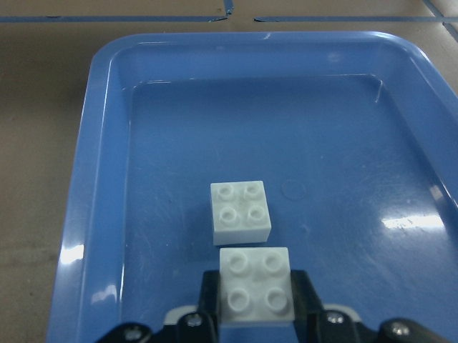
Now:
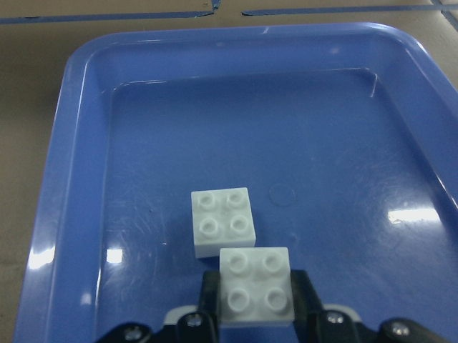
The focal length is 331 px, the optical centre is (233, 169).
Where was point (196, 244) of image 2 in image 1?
[216, 230]
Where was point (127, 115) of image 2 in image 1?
[147, 112]
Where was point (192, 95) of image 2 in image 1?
[208, 95]
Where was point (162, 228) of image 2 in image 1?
[181, 217]
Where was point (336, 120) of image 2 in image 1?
[344, 122]
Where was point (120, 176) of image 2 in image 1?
[141, 169]
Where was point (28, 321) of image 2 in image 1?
[64, 295]
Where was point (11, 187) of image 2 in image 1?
[37, 176]
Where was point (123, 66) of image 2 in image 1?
[143, 65]
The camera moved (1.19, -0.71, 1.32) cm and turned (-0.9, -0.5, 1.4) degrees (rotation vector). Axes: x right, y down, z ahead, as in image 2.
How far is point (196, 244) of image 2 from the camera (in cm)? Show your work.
Match in image 1: (216, 230)
Lens distortion: small
Corrected for the turn = (216, 230) rotated by (0.9, 0.5, -1.4) degrees = (220, 225)
Shift in x = 220 − 196 = 24 px
Pixels from centre = 220 − 233 = -13 px
Depth = (focal length × move right − pixels from centre × move ahead) ÷ shift = (331 × 1.19 − (-13) × 1.32) ÷ 24 = (393.89 − (-17.16)) ÷ 24 = 411.05 ÷ 24 = 17.1 cm
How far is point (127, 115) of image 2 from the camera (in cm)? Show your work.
Match in image 1: (147, 112)
Lens distortion: small
Corrected for the turn = (147, 112) rotated by (0.9, 0.5, -1.4) degrees = (148, 109)
Shift in x = 148 − 127 = 21 px
Pixels from centre = 148 − 233 = -85 px
Depth = (focal length × move right − pixels from centre × move ahead) ÷ shift = (331 × 1.19 − (-85) × 1.32) ÷ 21 = (393.89 − (-112.2)) ÷ 21 = 506.09 ÷ 21 = 24.1 cm
